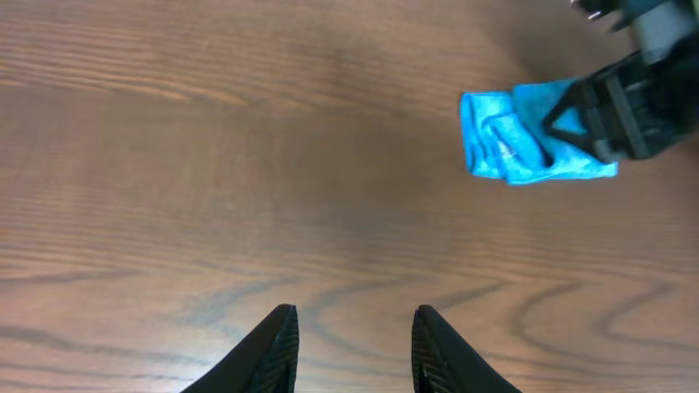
Based on this wrist cam shot, is the blue cloth near <516, 154> left of where the TCP is now?
a. Yes
b. No
b

Forward distance along the gripper's pointing direction, fingertips to the blue cloth near <516, 154>?
a. 28.5cm
b. 16.0cm
a

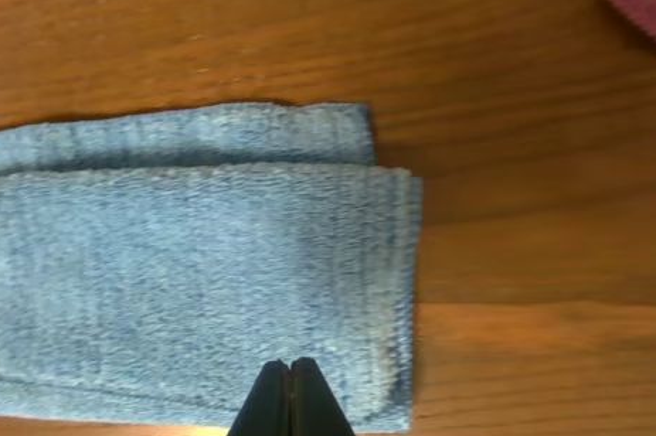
Based on this wrist cam shot, is the blue cloth near <87, 264> left of where the TCP is now?
a. No
b. Yes
b

Forward distance along the gripper's pointing direction, fingertips to the blue cloth near <87, 264>?
a. 42.4cm
b. 8.5cm
c. 14.6cm
d. 24.8cm
b

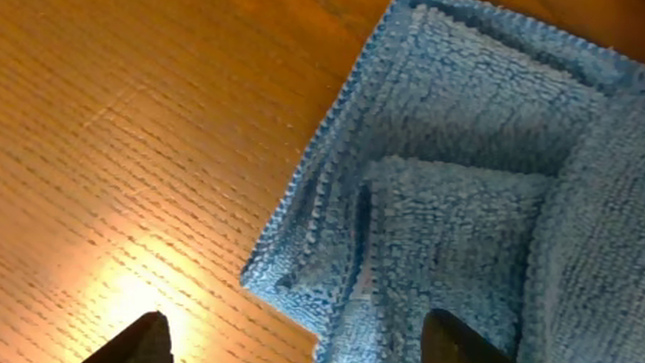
Based on this wrist cam shot, is the blue cloth near <518, 193> left of where the TCP is now?
a. Yes
b. No
b

Forward distance along the gripper's pointing direction, fingertips to the blue cloth near <518, 193>? Give it in cm.
2.7cm

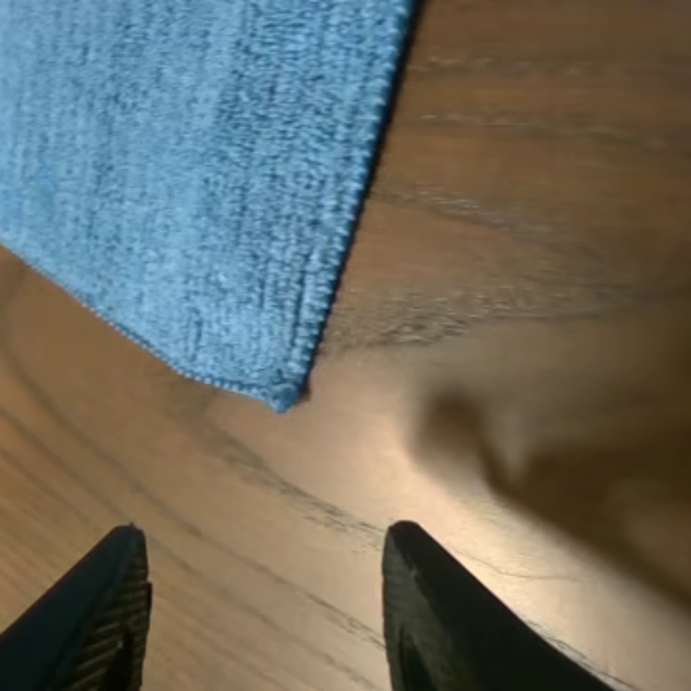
Based on this wrist cam shot, is the blue cloth near <141, 133> left of where the TCP is now?
a. No
b. Yes
b

Forward distance along the gripper's pointing direction, fingertips to the blue cloth near <141, 133>?
a. 9.0cm
b. 14.5cm
a

